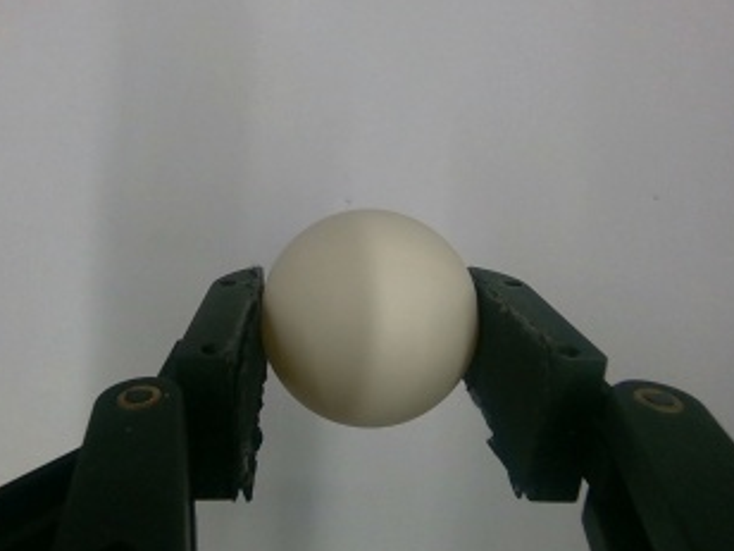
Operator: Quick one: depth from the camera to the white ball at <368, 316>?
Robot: 2.9 inches
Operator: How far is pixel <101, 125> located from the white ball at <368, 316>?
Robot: 9.0 inches
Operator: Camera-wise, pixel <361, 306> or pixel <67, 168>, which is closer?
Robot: pixel <361, 306>
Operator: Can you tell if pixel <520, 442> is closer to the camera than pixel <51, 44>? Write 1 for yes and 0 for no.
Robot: 1
